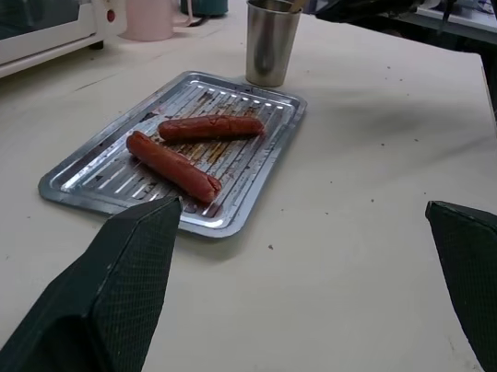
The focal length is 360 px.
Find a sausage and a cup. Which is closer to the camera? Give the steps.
Sausage: pixel (164, 160), depth ≈ 25.2 cm
Cup: pixel (271, 22), depth ≈ 38.8 cm
Compare the depths: 25.2 < 38.8
Answer: sausage
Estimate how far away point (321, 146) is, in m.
0.336
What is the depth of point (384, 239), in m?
0.249
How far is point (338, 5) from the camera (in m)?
0.352
